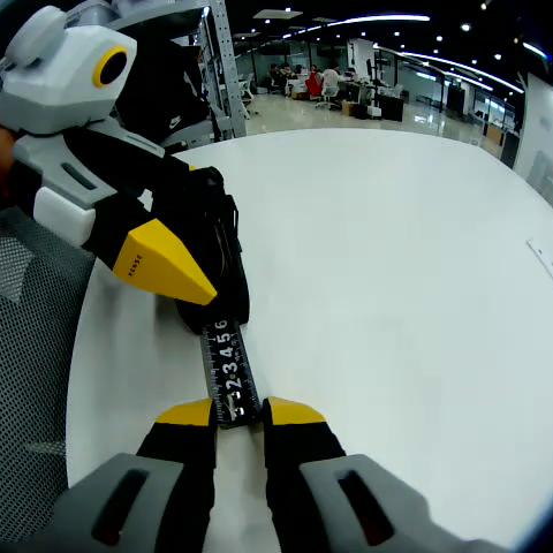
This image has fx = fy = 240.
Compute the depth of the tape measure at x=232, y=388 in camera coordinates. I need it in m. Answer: 0.119 m
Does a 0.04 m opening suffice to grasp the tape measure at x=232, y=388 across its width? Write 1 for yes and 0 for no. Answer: 1
